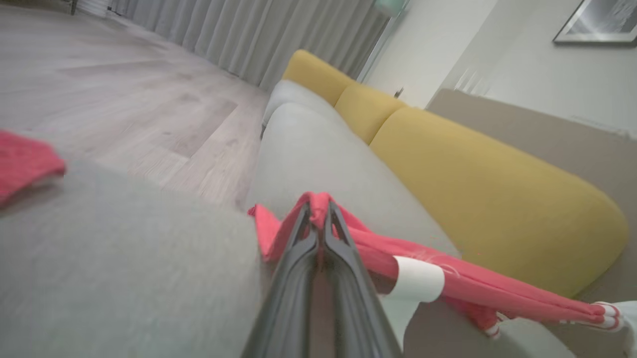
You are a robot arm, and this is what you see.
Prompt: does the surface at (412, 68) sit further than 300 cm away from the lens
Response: No

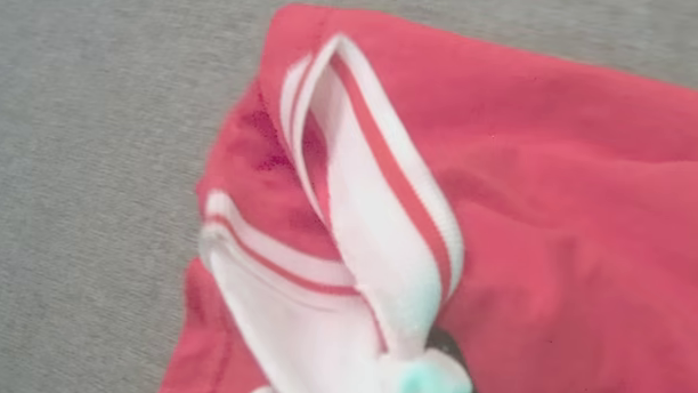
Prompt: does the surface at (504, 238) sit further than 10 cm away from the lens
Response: Yes

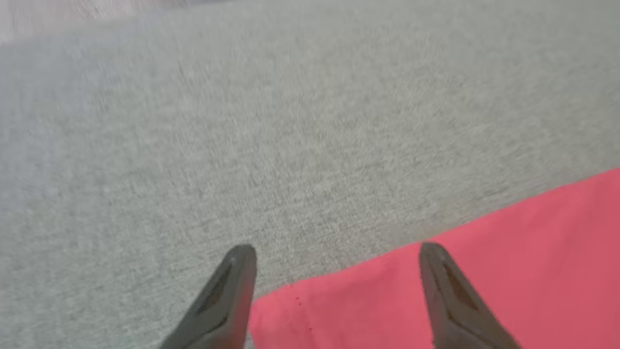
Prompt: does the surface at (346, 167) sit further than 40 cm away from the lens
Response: No

